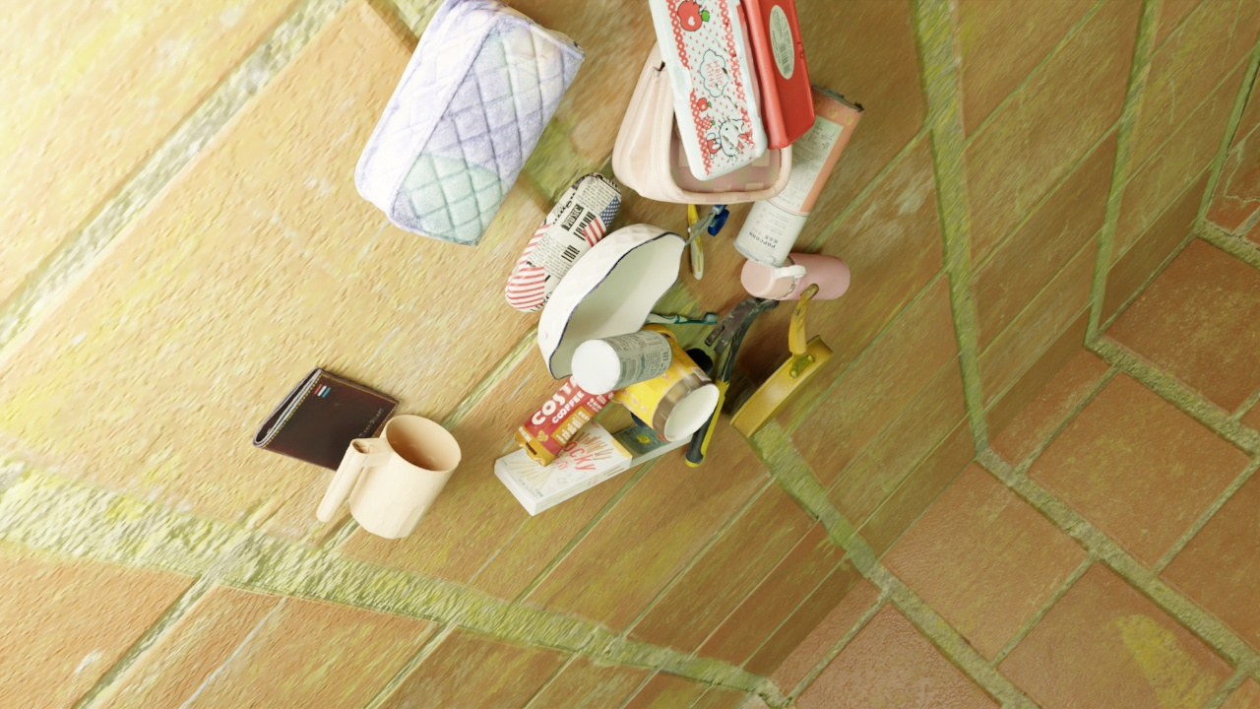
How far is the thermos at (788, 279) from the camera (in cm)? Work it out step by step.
Edge pixels: (740, 278), (850, 274)
Real size across the view ≈ 15.2 cm
Size in the image = √((850 - 740)² + (278 - 274)²) = 110 px
Focal length ≈ 900 px
Distance = focal length × real size / size in the image = 900 × 15.2 / 110 = 124.4 cm
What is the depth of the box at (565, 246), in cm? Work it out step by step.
Edge pixels: (610, 179), (513, 308)
Real size across the view ≈ 16.4 cm
Size in the image = √((610 - 513)² + (308 - 179)²) = 161 px
Distance = focal length × real size / size in the image = 900 × 16.4 / 161 = 91.7 cm
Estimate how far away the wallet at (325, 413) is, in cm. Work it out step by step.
Edge pixels: (253, 443), (398, 402)
Real size across the view ≈ 14.6 cm
Size in the image = √((398 - 253)² + (443 - 402)²) = 151 px
Distance = focal length × real size / size in the image = 900 × 14.6 / 151 = 87.0 cm
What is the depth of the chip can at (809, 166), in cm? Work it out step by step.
Edge pixels: (840, 95), (754, 261)
Real size across the view ≈ 22.8 cm
Size in the image = √((840 - 754)² + (261 - 95)²) = 187 px
Distance = focal length × real size / size in the image = 900 × 22.8 / 187 = 109.7 cm
